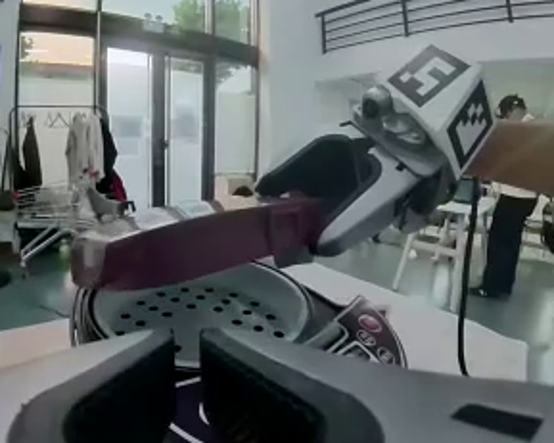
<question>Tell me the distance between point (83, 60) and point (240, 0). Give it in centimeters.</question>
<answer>The real-world distance between point (83, 60) and point (240, 0) is approximately 288 cm.</answer>
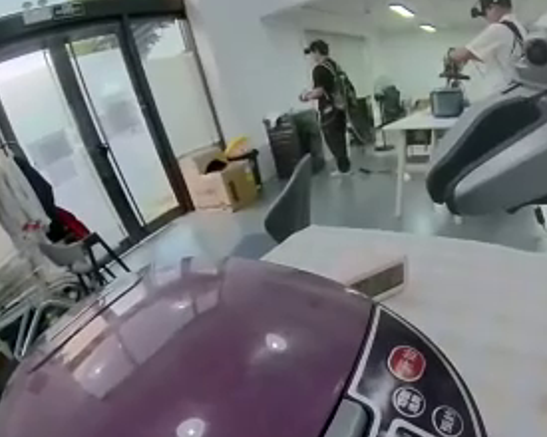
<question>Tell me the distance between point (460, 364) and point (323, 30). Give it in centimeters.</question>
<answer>The real-world distance between point (460, 364) and point (323, 30) is approximately 686 cm.</answer>
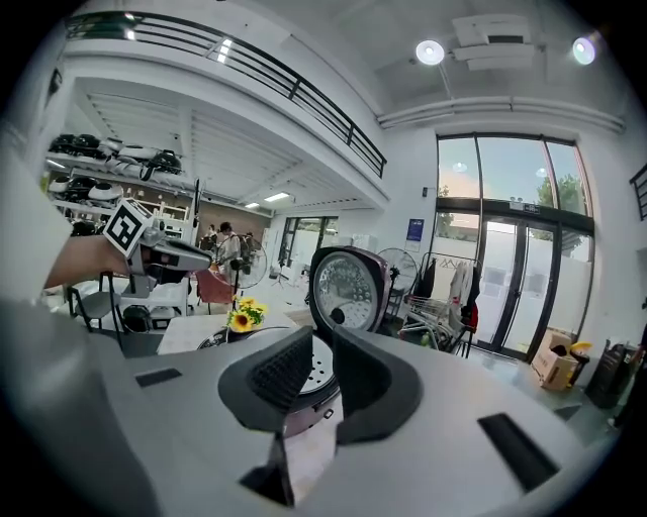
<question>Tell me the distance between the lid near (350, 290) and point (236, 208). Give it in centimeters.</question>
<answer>The real-world distance between the lid near (350, 290) and point (236, 208) is approximately 650 cm.</answer>
